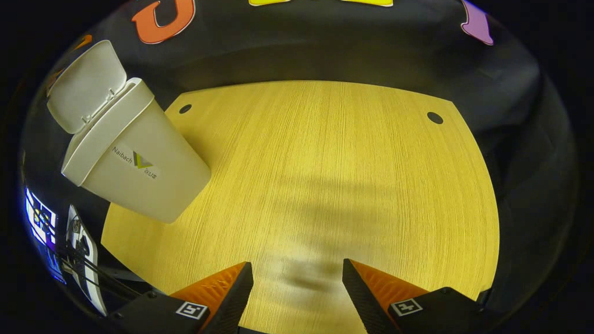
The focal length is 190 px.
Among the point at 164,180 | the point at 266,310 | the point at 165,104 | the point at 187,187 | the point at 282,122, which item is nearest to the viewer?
the point at 266,310

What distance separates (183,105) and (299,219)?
652mm

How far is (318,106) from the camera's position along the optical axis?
49.1 cm

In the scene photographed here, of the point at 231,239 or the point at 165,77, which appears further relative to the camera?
the point at 165,77

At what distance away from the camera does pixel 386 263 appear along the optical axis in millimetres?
252

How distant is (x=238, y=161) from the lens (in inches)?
16.19

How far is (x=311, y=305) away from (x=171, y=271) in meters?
0.303

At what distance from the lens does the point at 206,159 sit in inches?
16.84

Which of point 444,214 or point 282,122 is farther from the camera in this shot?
point 282,122

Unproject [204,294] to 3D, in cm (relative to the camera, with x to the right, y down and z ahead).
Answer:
(-5.8, 8.7, 7.9)

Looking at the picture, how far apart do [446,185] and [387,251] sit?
220mm

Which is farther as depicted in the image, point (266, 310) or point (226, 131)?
point (226, 131)

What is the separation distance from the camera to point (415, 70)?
41.4cm

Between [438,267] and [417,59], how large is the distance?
59.8 centimetres

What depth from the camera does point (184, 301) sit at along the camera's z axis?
0.061m

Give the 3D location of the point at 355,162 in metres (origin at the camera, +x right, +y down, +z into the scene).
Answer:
(0.121, -0.011, 0.375)

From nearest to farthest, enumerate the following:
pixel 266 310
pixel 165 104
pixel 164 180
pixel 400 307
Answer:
pixel 400 307
pixel 266 310
pixel 164 180
pixel 165 104

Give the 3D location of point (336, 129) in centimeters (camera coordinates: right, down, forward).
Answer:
(9.3, -10.2, 43.4)

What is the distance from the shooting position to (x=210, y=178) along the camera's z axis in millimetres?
393

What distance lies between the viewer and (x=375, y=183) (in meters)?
0.342

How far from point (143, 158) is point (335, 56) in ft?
1.779

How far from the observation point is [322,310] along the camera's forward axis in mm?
219

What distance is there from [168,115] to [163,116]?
0.468 meters
